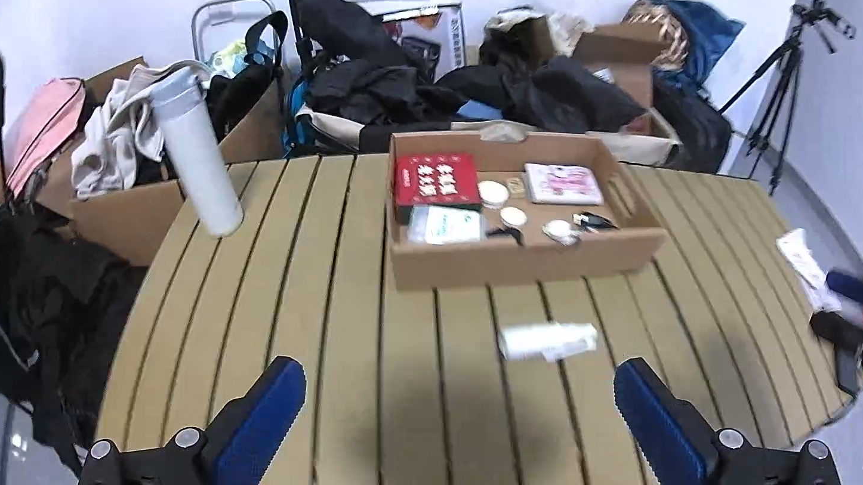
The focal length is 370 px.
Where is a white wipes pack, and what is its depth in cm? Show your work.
Position in the image: (446, 226)
Endpoints: (409, 223), (485, 228)
Span in pixels = sqrt((485 - 409)**2 + (228 - 223)**2) = 76 px
True span ~ 8.3 cm
Depth = focal length * true span / span in pixels = 370 * 8.3 / 76 = 40.4 cm
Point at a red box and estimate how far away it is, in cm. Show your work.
Position in the image: (437, 179)
Endpoints: (393, 191), (477, 180)
Span in pixels = sqrt((477 - 393)**2 + (191 - 180)**2) = 85 px
True span ~ 10.8 cm
Depth = focal length * true span / span in pixels = 370 * 10.8 / 85 = 47.0 cm
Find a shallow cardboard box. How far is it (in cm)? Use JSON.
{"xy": [521, 262], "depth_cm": 37.8}
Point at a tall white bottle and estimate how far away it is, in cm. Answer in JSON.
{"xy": [202, 155], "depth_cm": 34.4}
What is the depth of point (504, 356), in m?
0.345
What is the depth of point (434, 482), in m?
0.263
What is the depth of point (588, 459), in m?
0.279
